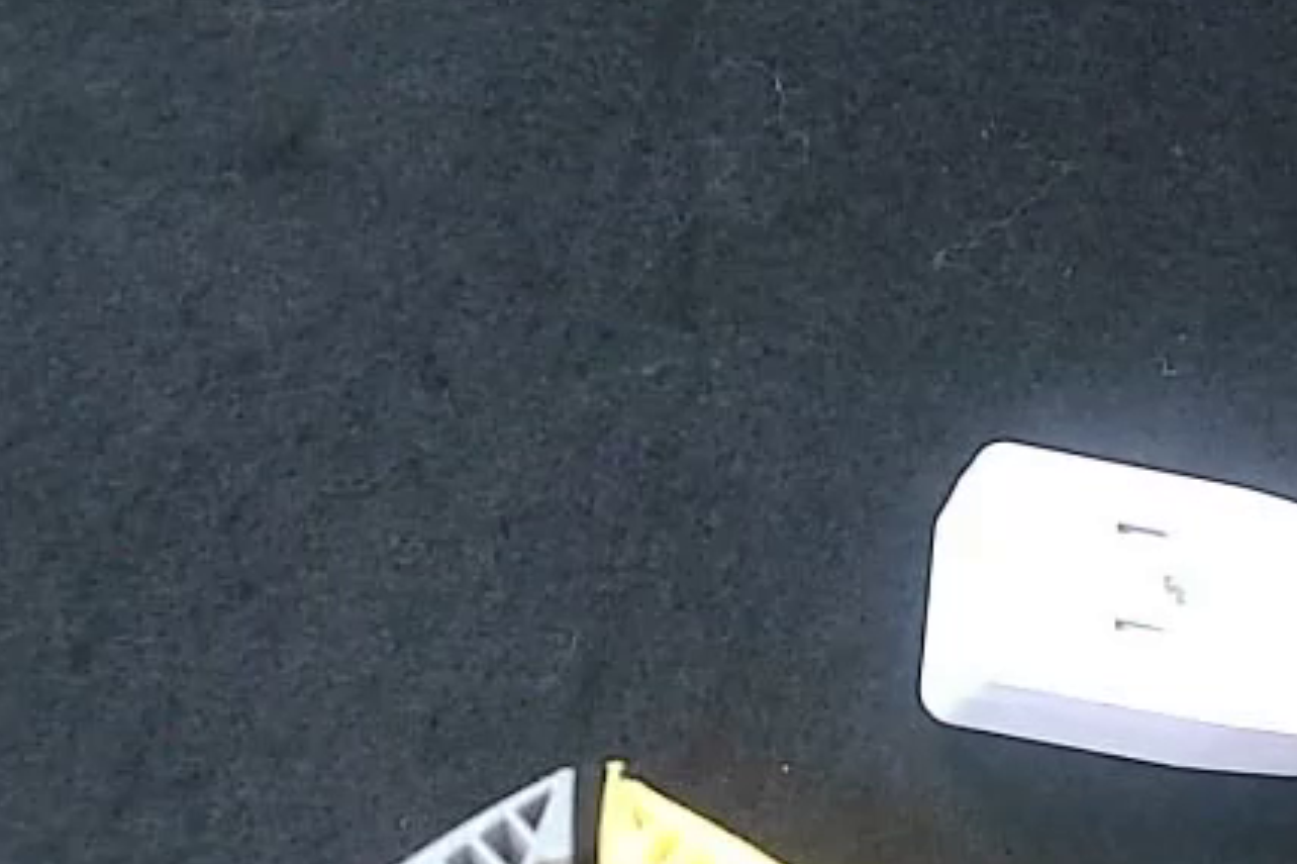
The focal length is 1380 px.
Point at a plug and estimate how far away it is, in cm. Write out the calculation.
Pixel: (1119, 610)
Opposite edges: (1158, 761), (1210, 484)
Size in pixels = sqrt((1210 - 1158)^2 + (761 - 484)^2) = 282 px
Actual size: about 3.2 cm
Depth = focal length * actual size / size in pixels = 1380 * 3.2 / 282 = 15.7 cm
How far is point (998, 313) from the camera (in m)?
0.189
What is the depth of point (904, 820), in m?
0.163
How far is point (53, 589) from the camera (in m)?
0.179
